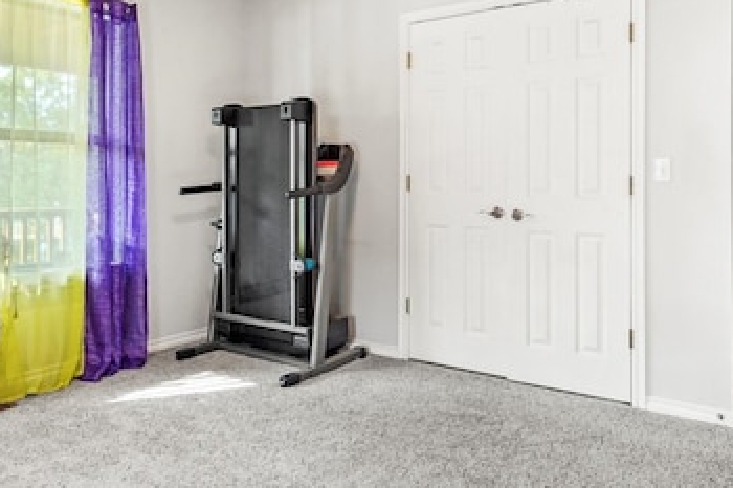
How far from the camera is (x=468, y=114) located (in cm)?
386

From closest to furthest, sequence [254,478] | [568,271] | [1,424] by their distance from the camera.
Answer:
[254,478] < [1,424] < [568,271]

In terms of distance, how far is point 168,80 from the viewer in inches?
166

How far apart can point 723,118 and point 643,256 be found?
75cm

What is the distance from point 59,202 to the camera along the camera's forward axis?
139 inches

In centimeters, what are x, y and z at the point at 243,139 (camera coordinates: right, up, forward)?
(-82, 70, 430)

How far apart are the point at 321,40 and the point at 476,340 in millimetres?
2220

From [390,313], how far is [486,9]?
1.95 meters

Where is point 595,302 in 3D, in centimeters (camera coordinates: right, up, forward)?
(119, -30, 355)

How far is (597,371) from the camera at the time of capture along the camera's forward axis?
140 inches

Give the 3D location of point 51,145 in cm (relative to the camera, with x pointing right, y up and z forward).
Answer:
(-172, 54, 345)

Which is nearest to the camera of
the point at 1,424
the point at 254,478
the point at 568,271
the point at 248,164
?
the point at 254,478

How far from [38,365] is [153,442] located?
1.07m

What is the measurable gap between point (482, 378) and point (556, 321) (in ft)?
1.78

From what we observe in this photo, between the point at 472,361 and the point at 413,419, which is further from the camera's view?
the point at 472,361

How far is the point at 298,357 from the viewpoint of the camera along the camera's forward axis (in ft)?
13.4

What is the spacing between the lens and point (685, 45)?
126 inches

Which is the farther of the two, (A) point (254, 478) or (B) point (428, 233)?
(B) point (428, 233)

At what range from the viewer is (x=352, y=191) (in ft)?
14.3

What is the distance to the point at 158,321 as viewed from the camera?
14.0ft

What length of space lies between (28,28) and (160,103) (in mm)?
983

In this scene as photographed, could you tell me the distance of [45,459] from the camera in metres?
2.63
